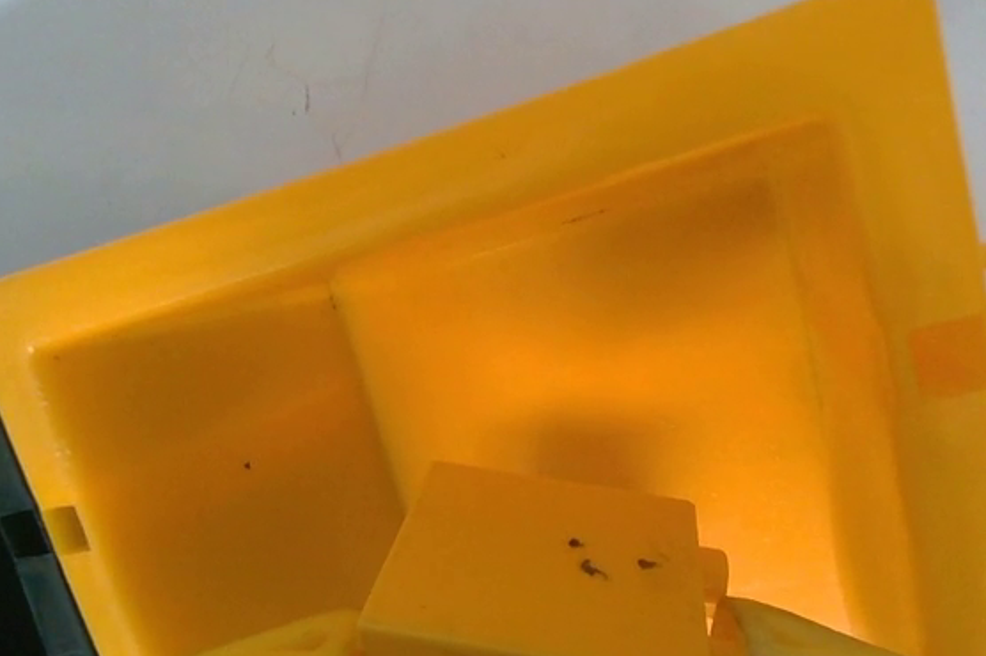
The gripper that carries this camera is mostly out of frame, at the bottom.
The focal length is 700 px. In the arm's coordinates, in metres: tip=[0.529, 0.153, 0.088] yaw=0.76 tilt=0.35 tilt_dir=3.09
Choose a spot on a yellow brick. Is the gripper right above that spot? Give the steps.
Yellow brick: at (531, 587)
Going straight down, the gripper lands at: (545, 640)
Offset right in the image ~ 0.000 m
Offset up in the image ~ 0.012 m
Image right, in the arm's axes = (cos(yaw), sin(yaw)) = (cos(0.76), sin(0.76)) = (0.725, 0.689)
Image up, in the arm's axes = (-sin(yaw), cos(yaw)) = (-0.689, 0.725)
Move = offset right * image right + offset up * image up = 0.000 * (0.725, 0.689) + 0.012 * (-0.689, 0.725) = (-0.008, 0.009) m
Target = tip + move = (0.529, 0.153) + (-0.008, 0.009) = (0.521, 0.162) m
Length of the move = sqrt((-0.008)**2 + 0.009**2) = 0.012 m
Lined up (within 0.02 m)? 0.012 < 0.02, so yes
